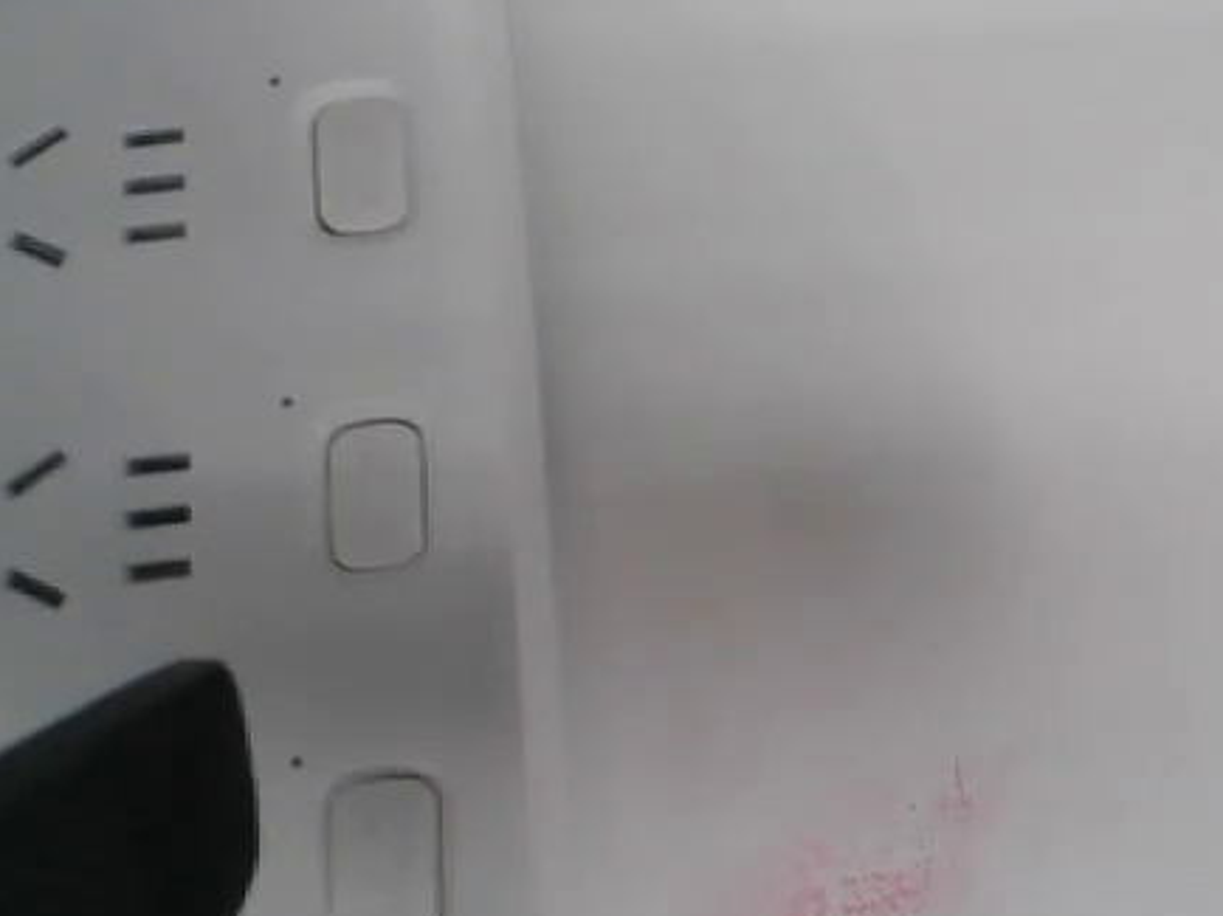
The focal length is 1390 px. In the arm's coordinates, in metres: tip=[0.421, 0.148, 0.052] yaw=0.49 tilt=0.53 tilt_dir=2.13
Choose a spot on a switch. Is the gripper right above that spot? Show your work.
Switch: pixel (373, 458)
Spot straight below the gripper: (818, 785)
Error right in the picture ≈ -0.053 m
Error up in the picture ≈ 0.039 m
Picture right, in the arm's axes = (cos(yaw), sin(yaw)) = (cos(0.49), sin(0.49)) = (0.882, 0.471)
Picture up, in the arm's axes = (-sin(yaw), cos(yaw)) = (-0.471, 0.882)
Move = error right · picture right + error up · picture up = -0.053 · (0.882, 0.471) + 0.039 · (-0.471, 0.882) = (-0.065, 0.009) m
Goal = tip + move = (0.421, 0.148) + (-0.065, 0.009) = (0.356, 0.157) m
Distance to move = √((-0.065)² + 0.009²) = 0.066 m
Lined up (within 0.02 m)? 0.066 ≥ 0.02, so no
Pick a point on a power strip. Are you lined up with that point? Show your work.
Power strip: pixel (224, 407)
Spot straight below the gripper: (818, 785)
Error right in the picture ≈ -0.072 m
Error up in the picture ≈ 0.045 m
Picture right, in the arm's axes = (cos(yaw), sin(yaw)) = (cos(0.49), sin(0.49)) = (0.882, 0.471)
Picture up, in the arm's axes = (-sin(yaw), cos(yaw)) = (-0.471, 0.882)
Move = error right · picture right + error up · picture up = -0.072 · (0.882, 0.471) + 0.045 · (-0.471, 0.882) = (-0.085, 0.006) m
Goal = tip + move = (0.421, 0.148) + (-0.085, 0.006) = (0.336, 0.154) m
Distance to move = √((-0.085)² + 0.006²) = 0.085 m
Lined up (within 0.02 m)? 0.085 ≥ 0.02, so no
